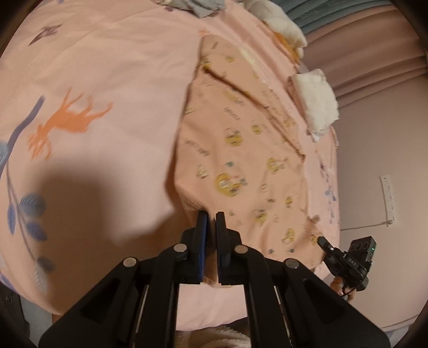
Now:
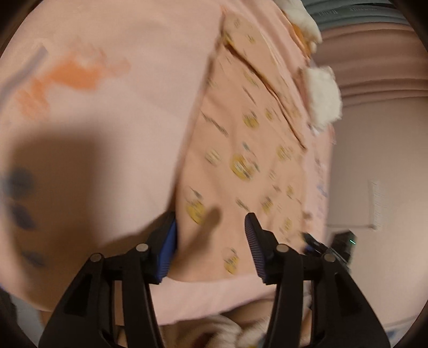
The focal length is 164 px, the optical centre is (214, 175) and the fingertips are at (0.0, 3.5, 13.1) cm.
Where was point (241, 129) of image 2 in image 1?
[224, 148]
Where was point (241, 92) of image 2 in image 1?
[222, 112]
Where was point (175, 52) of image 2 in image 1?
[155, 87]
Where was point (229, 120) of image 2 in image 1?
[211, 141]
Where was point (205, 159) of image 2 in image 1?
[188, 181]
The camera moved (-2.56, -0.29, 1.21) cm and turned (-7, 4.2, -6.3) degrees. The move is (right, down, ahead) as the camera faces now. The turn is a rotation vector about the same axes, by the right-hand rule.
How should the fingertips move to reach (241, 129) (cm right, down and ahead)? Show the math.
Match in image 1: (224, 148)
Lens distortion: small
With the camera's turn undone = (224, 148) rotated by (7, -4.2, 6.3) degrees = (216, 128)
Parallax in x = 216 - 241 = -25 px
Pixels from centre = 216 - 214 = 2 px
Depth = (focal length × move right - pixels from centre × move ahead) / parallax = (164 × (-2.56) - 2 × 1.21) / (-25) = (-419.84 - 2.42) / (-25) = -422.26 / (-25) = 16.9 cm
Right of the camera ≈ 2.8 cm
Down from the camera ≈ -5.0 cm
From the fingertips = (right, down, depth) - fingertips = (2.8, -5.0, 16.9) - (0.0, 3.5, 13.1) = (2.8, -8.5, 3.8) cm
Between the fingers? no
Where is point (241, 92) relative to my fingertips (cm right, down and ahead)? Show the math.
Match in image 1: (222, 112)
Lens distortion: too large to triangulate
Depth ≈ 18.4 cm
Right of the camera ≈ 3.4 cm
Down from the camera ≈ -10.4 cm
From the fingertips = (right, down, depth) - fingertips = (3.4, -10.4, 18.4) - (0.0, 3.5, 13.1) = (3.4, -13.9, 5.3) cm
Between the fingers? no
